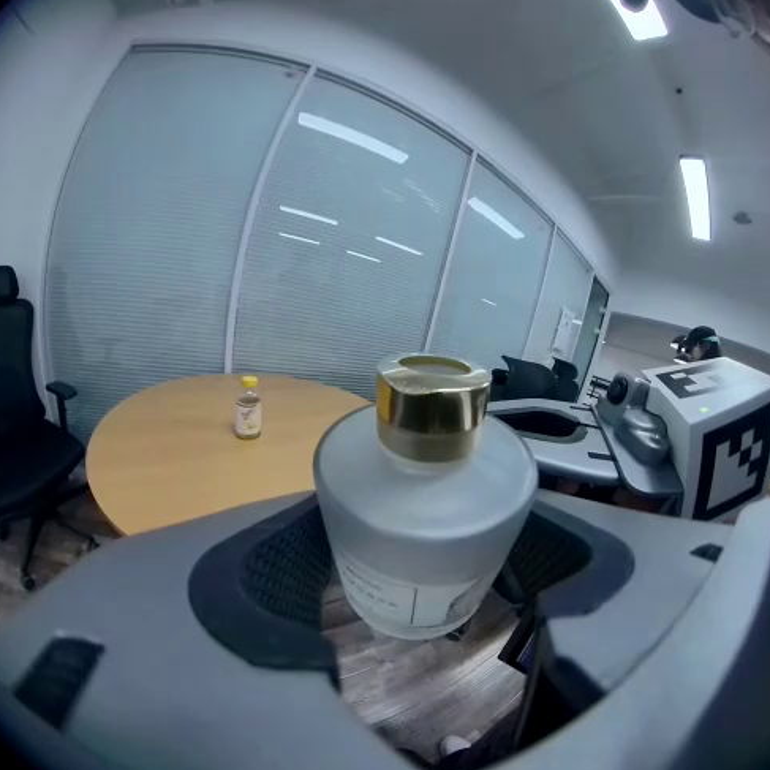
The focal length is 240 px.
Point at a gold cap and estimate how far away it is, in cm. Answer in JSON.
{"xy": [432, 399], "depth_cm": 4.8}
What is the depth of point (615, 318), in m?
3.126
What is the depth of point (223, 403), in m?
0.688
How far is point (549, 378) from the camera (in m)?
0.925
